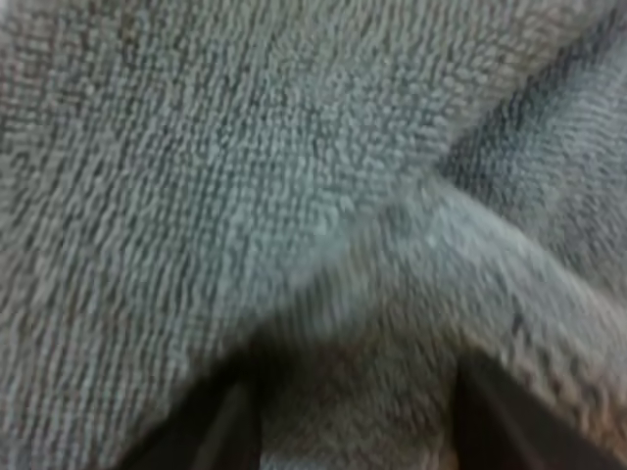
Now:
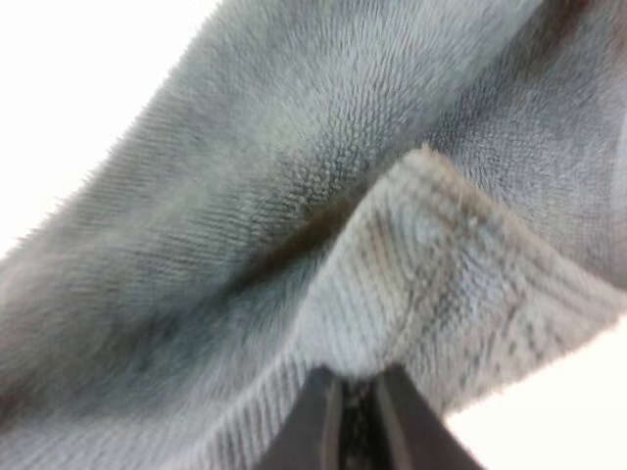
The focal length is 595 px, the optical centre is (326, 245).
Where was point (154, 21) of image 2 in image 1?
out of view
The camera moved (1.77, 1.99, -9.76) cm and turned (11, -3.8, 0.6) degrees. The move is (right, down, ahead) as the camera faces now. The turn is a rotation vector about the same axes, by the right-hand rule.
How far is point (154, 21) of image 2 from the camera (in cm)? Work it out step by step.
Match in image 1: out of view, so can't triangulate
Depth by eye ~ 19.0 cm
